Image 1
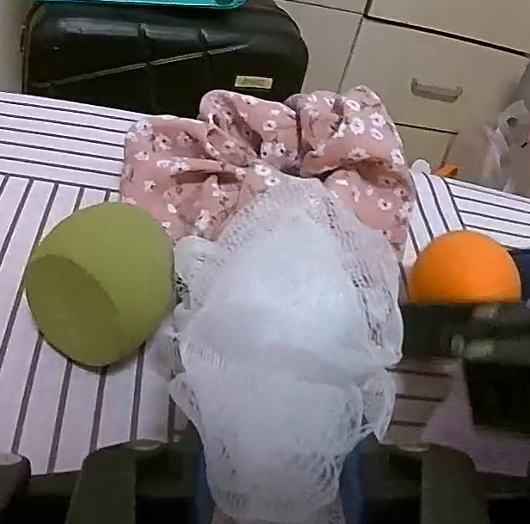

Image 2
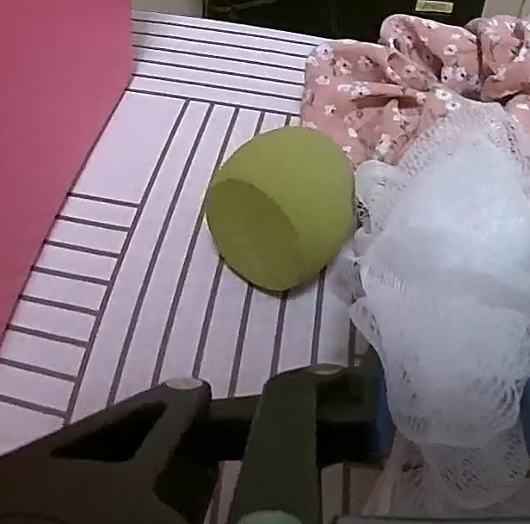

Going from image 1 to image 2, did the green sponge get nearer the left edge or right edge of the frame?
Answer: right edge
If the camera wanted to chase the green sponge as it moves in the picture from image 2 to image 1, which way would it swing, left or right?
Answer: left
